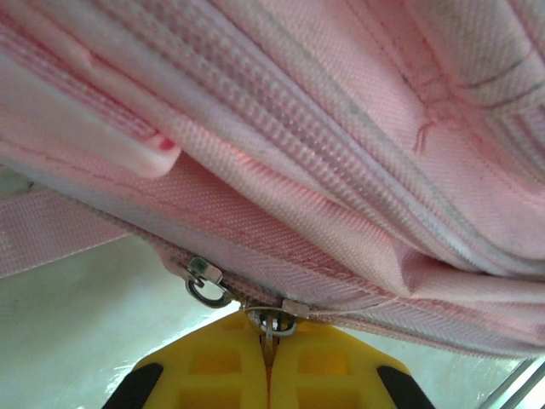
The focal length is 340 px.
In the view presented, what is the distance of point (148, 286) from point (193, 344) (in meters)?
0.07

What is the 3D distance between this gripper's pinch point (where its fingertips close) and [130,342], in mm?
73

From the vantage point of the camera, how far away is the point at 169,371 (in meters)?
0.06

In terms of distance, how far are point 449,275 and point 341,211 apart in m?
0.03

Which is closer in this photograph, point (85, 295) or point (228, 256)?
point (228, 256)

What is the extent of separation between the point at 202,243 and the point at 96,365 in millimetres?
99

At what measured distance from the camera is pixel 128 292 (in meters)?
0.13

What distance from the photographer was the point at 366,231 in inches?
2.54

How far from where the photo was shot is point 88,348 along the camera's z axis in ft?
0.43

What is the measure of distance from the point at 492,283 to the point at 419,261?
0.01m

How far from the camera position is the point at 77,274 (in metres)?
0.13

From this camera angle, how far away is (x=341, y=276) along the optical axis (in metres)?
0.07

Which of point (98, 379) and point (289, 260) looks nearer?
point (289, 260)

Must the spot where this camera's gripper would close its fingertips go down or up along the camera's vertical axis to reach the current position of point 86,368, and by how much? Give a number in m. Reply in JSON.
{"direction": "down", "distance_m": 0.029}

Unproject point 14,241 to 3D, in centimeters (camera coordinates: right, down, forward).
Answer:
(-8.5, 1.1, 11.1)

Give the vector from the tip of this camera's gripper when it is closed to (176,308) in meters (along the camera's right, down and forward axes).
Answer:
(-0.039, 0.008, 0.048)

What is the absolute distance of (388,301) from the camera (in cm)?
7.1

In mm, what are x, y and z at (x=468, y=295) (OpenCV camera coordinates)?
(42, 18, 68)

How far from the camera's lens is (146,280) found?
0.14 m

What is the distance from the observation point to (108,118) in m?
0.05

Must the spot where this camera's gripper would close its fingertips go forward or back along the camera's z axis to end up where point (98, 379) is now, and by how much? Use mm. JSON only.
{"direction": "forward", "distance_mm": 38}

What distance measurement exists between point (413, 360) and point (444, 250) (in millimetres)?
160

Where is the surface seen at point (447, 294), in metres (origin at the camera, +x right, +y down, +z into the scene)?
(0.037, 0.018, 0.069)

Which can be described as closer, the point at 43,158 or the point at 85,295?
the point at 43,158

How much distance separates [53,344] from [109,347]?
20mm
